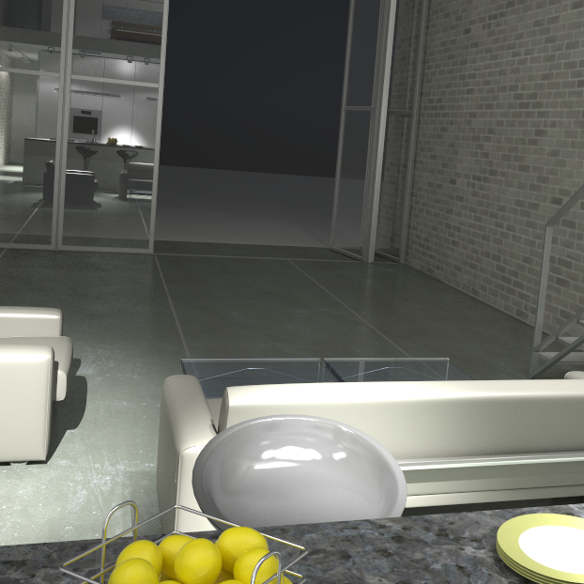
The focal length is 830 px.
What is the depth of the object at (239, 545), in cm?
97.1
